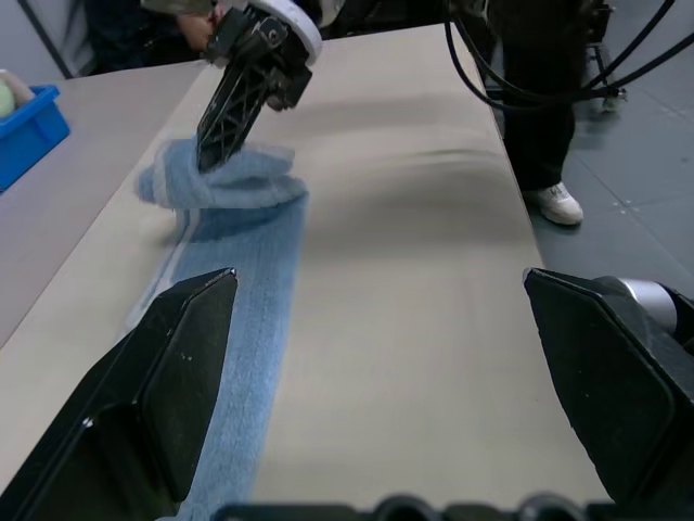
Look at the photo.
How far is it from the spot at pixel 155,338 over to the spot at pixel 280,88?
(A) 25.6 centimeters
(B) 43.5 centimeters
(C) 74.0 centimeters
(A) 25.6 centimeters
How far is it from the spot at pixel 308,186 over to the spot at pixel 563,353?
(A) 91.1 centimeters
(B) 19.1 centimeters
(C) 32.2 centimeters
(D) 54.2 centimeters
(C) 32.2 centimeters
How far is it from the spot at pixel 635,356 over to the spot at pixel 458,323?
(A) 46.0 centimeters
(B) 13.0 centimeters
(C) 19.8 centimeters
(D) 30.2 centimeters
(C) 19.8 centimeters
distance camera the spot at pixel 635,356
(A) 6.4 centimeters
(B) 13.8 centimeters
(A) 6.4 centimeters
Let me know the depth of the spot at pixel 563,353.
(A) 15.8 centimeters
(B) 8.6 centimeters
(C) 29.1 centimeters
(B) 8.6 centimeters
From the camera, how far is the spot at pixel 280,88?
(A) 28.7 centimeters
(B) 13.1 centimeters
(A) 28.7 centimeters
